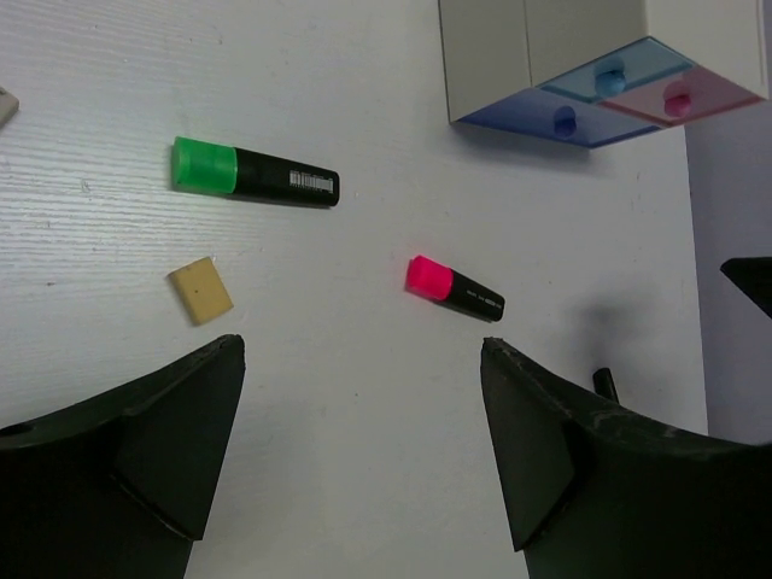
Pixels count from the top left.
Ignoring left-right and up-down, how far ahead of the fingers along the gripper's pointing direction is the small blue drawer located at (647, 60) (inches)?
Looks like 9.0 in.
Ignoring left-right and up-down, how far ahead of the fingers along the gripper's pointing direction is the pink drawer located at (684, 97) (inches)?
Looks like 11.1 in.
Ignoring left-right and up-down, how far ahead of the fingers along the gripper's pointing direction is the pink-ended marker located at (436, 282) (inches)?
Looks like 6.0 in.
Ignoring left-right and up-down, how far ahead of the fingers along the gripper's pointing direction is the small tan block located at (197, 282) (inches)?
Looks like 3.4 in.
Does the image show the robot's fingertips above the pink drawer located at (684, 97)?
No.
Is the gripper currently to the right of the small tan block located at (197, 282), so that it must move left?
Yes.
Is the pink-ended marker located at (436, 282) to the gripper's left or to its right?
Right, that's it.
